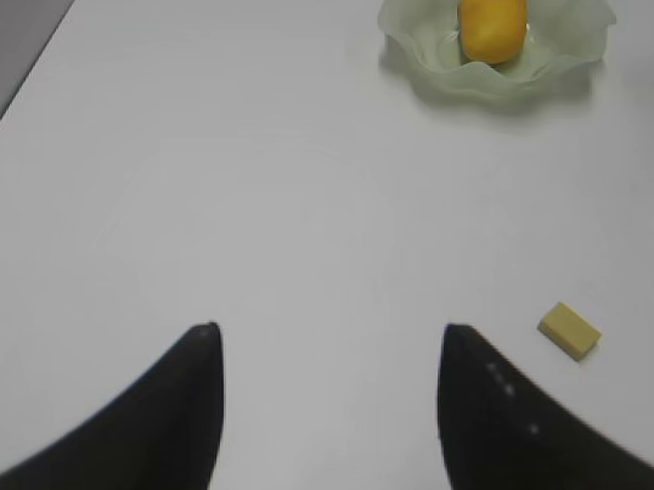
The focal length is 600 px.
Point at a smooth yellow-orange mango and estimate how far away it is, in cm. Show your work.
Position in the image: (492, 9)
Opposite edges: (460, 20), (526, 20)
Apparent span = 526 - 460 = 66 px
Actual span: about 6.0 cm
Depth = focal length * actual span / apparent span = 600 * 6.0 / 66 = 54.5 cm
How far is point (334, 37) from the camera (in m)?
0.613
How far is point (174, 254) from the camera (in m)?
0.433
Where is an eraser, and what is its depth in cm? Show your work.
Position in the image: (568, 331)
Opposite edges: (558, 344), (580, 317)
Apparent span = sqrt((580 - 558)^2 + (344 - 317)^2) = 35 px
Actual span: about 2.3 cm
Depth = focal length * actual span / apparent span = 600 * 2.3 / 35 = 39.4 cm
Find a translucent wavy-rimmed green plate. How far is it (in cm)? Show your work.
Position in the image: (571, 16)
Opposite edges: (381, 6), (605, 43)
Apparent span = sqrt((605 - 381)^2 + (43 - 6)^2) = 227 px
Actual span: about 19.8 cm
Depth = focal length * actual span / apparent span = 600 * 19.8 / 227 = 52.3 cm
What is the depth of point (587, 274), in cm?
42.1
